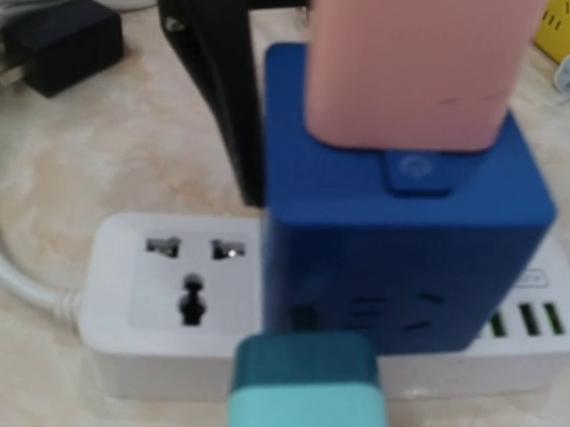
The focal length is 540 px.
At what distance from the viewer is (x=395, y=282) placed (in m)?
0.114

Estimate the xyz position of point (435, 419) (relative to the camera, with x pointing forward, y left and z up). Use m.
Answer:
(0.167, -0.049, -0.067)

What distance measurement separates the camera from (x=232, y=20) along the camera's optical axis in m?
0.122

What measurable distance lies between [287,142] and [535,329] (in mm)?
106

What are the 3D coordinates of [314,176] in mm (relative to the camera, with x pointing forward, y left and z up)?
(104, -6, 7)

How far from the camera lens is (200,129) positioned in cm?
24.3

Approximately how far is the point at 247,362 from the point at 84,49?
0.672ft

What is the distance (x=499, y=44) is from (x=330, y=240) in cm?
4.7

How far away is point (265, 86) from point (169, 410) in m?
0.101

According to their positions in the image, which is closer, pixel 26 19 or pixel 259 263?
pixel 259 263

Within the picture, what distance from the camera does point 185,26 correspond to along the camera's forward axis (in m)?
0.157

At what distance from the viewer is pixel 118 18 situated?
0.251 meters

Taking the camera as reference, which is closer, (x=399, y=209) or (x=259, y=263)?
(x=399, y=209)

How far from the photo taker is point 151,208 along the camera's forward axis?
20.8cm

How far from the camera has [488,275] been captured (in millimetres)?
114

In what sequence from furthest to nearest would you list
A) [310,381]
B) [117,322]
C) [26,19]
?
[26,19]
[117,322]
[310,381]

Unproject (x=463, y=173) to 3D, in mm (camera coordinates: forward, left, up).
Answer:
(107, -37, 8)

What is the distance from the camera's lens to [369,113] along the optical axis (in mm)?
102

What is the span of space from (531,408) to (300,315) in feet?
0.354

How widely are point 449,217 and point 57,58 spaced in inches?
8.01

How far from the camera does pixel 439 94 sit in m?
0.098

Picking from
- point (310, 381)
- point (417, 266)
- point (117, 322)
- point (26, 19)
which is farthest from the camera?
point (26, 19)

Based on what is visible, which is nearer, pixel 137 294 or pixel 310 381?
pixel 310 381
